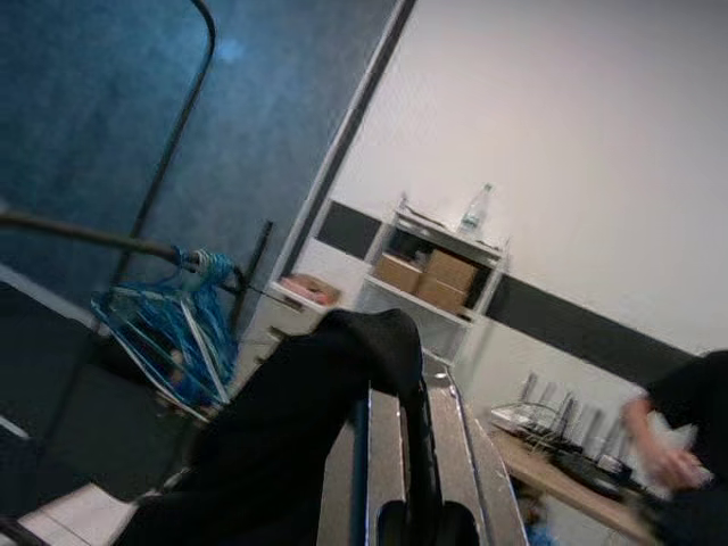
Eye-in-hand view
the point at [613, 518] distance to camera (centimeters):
113.5
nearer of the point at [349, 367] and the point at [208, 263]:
point at [349, 367]
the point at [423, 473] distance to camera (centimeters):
7.5
